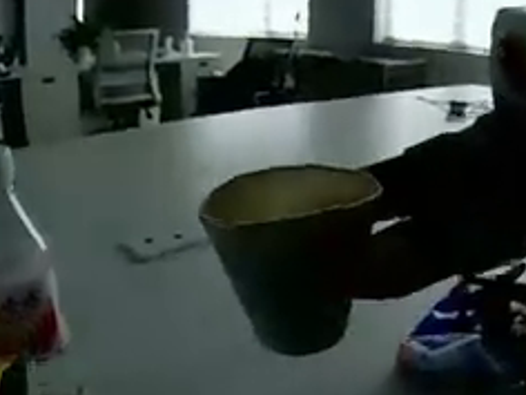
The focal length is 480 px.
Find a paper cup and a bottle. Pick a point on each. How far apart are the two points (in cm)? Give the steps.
Paper cup: at (281, 226), depth ≈ 19.0 cm
Bottle: at (7, 255), depth ≈ 20.7 cm
Difference in the image plane ≈ 13.9 cm
Depth difference = 20.7 − 19.0 = 1.7 cm
Distance = √(difference in the image plane² + depth difference²) = √(13.9² + 1.7²) = 14.0 cm
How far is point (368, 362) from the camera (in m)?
0.320
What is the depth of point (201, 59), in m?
3.385
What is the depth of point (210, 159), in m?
0.817
